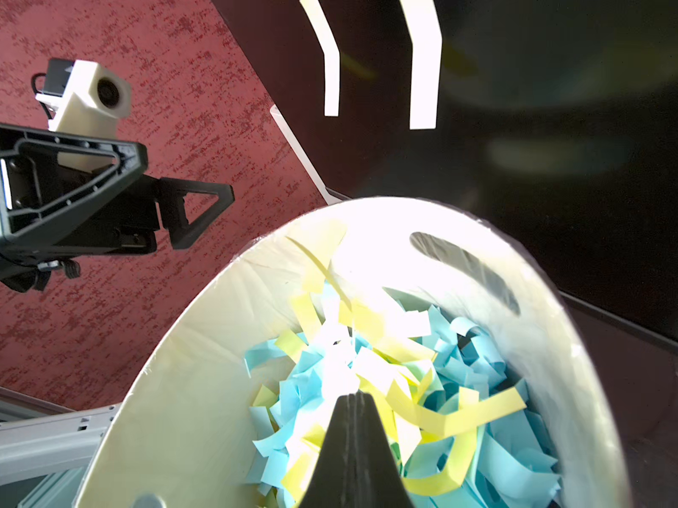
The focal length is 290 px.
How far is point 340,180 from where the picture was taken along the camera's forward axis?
38.9 cm

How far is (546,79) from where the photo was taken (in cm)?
12.2

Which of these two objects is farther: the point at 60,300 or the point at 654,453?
the point at 60,300

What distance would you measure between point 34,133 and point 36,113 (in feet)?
1.550

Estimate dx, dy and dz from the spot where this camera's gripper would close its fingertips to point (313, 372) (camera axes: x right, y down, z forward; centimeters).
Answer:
(-2.7, 5.1, 16.5)

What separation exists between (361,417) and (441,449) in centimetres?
10.9

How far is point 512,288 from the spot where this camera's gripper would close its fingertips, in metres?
0.101

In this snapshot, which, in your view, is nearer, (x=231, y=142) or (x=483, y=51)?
(x=483, y=51)

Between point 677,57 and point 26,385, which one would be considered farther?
point 26,385

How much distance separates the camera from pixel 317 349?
0.289 m

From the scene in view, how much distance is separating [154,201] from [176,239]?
0.041m

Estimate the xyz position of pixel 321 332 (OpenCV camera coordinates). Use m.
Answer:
(-0.017, 0.075, 0.293)

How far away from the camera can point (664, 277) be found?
0.144 meters

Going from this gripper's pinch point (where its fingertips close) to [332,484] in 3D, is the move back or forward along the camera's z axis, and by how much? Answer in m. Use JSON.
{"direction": "back", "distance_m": 0.033}

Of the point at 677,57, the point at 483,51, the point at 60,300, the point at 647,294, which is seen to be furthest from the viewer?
the point at 60,300

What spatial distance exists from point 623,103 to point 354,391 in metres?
0.201

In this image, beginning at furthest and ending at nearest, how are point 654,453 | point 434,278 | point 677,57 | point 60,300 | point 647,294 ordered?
1. point 60,300
2. point 654,453
3. point 434,278
4. point 647,294
5. point 677,57

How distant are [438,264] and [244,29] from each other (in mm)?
291

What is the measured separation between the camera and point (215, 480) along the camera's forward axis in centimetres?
23.1

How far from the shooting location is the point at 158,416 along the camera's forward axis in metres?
0.215

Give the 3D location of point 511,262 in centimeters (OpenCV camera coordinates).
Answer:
(8.2, 0.4, 13.1)

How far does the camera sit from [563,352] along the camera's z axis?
0.348 ft

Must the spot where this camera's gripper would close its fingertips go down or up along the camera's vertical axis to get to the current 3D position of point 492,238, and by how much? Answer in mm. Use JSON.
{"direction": "up", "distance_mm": 56}

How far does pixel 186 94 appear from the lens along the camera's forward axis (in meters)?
0.585

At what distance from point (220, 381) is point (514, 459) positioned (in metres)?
0.225

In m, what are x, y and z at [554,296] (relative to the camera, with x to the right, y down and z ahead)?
(0.085, 0.016, 0.109)

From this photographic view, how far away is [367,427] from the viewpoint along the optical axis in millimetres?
77
